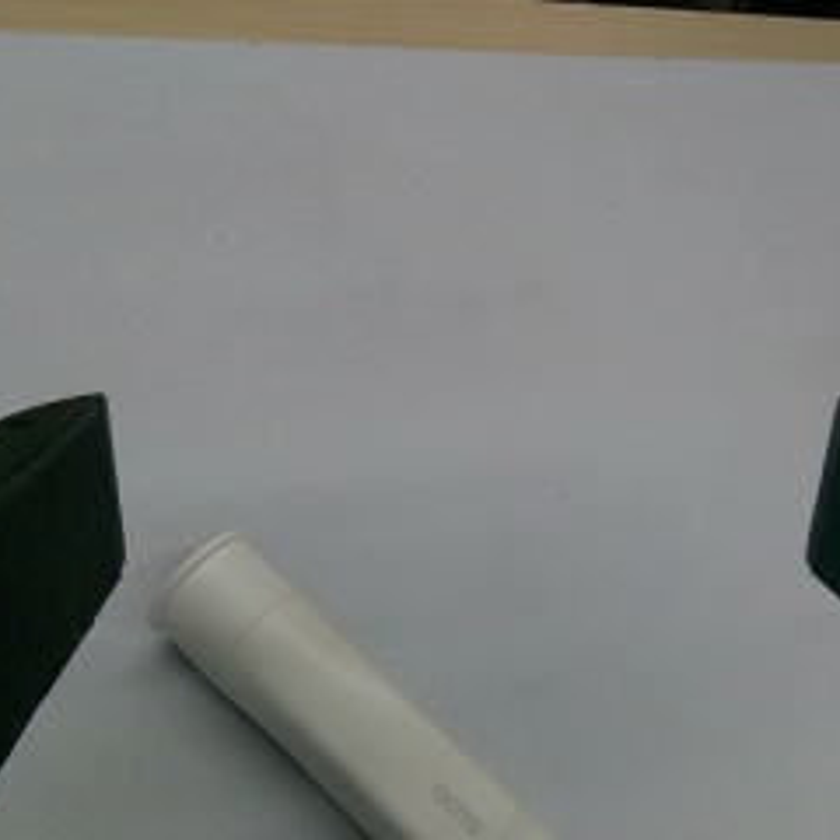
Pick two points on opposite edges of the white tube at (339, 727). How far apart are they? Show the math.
True size ≈ 2.4 cm
Edge pixels: (301, 767), (387, 679)
Size in pixels = √((387 - 301)² + (767 - 679)²) = 123 px
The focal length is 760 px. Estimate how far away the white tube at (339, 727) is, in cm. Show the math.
Distance = focal length · true size / size in pixels = 760 · 2.4 / 123 = 14.8 cm
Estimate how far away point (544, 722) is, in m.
0.17
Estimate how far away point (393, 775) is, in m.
0.14
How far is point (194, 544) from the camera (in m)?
0.18
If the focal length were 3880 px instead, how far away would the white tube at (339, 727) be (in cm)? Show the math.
Distance = focal length · true size / size in pixels = 3880 · 2.4 / 123 = 75.7 cm
